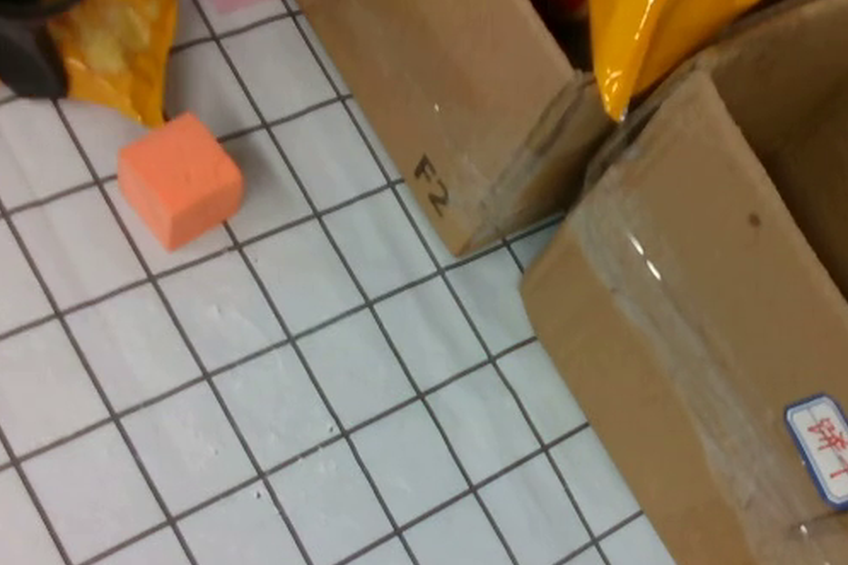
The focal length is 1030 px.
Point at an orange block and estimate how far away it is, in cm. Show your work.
Pixel: (181, 181)
Endpoints: (147, 136), (215, 227)
Size in pixels = sqrt((215 - 147)^2 + (227 - 136)^2) = 114 px
Physical size ≈ 4.5 cm
Distance = focal length * physical size / size in pixels = 1030 * 4.5 / 114 = 40.7 cm
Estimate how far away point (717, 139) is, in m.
0.320
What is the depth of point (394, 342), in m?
0.460
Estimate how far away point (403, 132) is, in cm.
46.0
